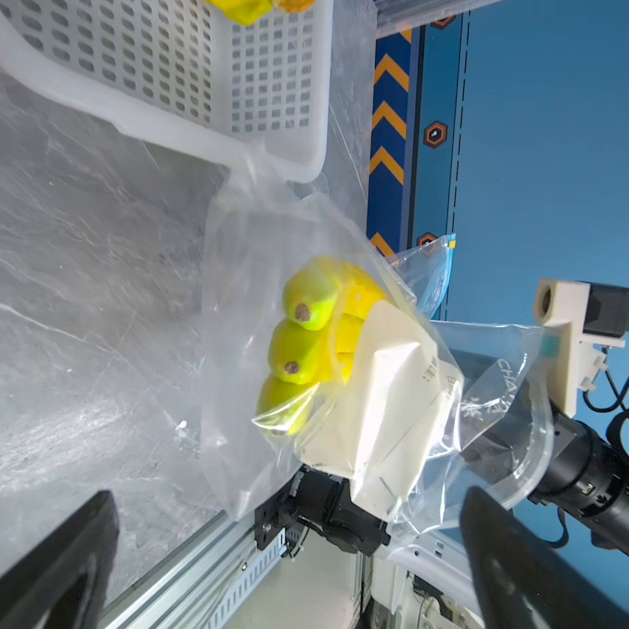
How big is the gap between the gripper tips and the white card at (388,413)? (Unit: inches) 3 inches.
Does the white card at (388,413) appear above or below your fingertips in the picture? Above.
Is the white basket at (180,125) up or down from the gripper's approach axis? Up.
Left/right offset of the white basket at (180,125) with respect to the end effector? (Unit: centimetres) Left by 6 centimetres.
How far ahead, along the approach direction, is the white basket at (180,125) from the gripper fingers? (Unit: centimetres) 15 centimetres.
